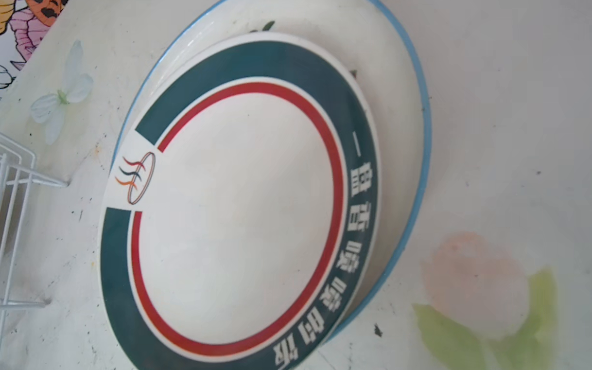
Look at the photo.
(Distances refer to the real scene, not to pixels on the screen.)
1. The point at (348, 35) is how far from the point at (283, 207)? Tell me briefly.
Looks like 8.3 cm.
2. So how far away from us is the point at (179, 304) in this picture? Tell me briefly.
17.3 cm from the camera.
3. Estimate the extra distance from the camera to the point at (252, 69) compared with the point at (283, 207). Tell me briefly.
By about 2.5 cm.
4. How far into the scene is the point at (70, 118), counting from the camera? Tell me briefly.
Estimated at 33.8 cm.
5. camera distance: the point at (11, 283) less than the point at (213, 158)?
no
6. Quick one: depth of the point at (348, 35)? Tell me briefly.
Estimated at 16.6 cm.
